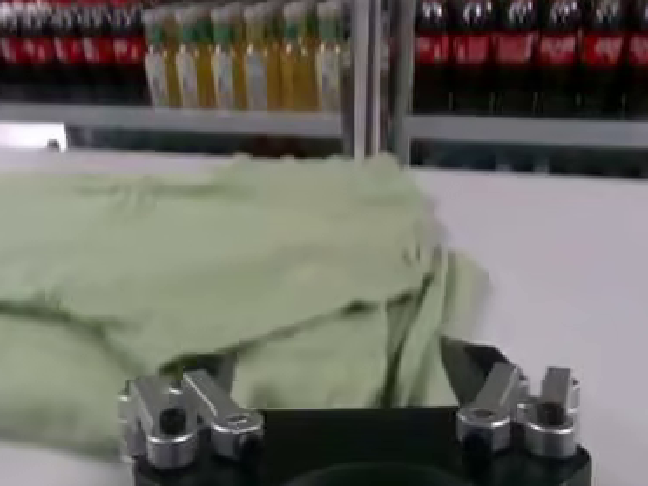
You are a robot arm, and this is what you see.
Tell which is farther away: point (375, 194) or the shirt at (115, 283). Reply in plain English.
In this photo, of point (375, 194) and the shirt at (115, 283), the more distant one is point (375, 194).

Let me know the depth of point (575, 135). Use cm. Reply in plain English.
From the viewpoint of this photo, point (575, 135) is 98.5 centimetres away.

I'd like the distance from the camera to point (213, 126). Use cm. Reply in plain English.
The picture puts point (213, 126) at a depth of 116.9 centimetres.

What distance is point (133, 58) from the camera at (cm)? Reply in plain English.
Measured from the camera, point (133, 58) is 117.9 centimetres away.

